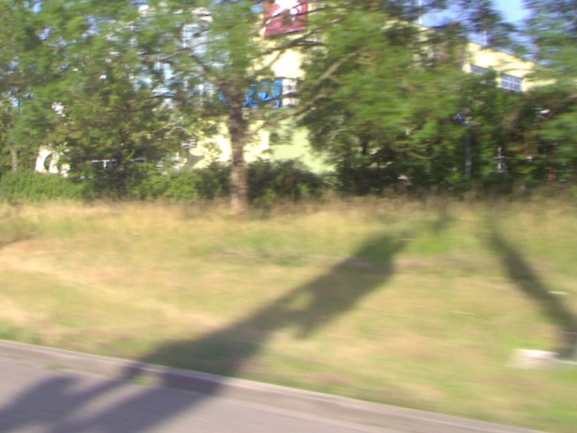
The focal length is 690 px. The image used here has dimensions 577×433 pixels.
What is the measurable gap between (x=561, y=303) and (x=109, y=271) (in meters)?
6.20

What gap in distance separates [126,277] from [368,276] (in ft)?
11.7

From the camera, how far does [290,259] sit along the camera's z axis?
1125 cm

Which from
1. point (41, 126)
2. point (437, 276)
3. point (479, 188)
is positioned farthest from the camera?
point (479, 188)

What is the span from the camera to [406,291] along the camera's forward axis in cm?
956

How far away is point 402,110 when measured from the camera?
41.9 feet

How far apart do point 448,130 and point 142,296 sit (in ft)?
61.1

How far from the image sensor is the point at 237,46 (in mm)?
12577

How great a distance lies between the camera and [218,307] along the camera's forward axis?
8.41m

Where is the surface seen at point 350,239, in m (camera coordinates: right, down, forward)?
(1.01, 0.38, 12.51)

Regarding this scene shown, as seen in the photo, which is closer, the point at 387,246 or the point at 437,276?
the point at 437,276

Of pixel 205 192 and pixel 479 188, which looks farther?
pixel 205 192

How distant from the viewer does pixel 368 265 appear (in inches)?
426

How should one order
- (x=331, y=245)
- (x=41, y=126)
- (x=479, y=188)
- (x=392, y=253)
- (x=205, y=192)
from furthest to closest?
(x=205, y=192) → (x=479, y=188) → (x=41, y=126) → (x=331, y=245) → (x=392, y=253)

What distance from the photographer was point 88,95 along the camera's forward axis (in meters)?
16.6

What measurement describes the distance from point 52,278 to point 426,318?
17.9 ft

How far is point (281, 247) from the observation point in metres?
11.0

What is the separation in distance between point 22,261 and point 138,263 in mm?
2554

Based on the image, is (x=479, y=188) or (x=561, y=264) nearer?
(x=561, y=264)

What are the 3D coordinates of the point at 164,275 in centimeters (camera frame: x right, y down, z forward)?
(-193, 88, 1067)

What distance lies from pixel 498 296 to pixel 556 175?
1699 centimetres

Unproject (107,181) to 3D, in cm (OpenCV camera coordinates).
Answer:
(-896, -165, 3346)

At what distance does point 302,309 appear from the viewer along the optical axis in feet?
27.6
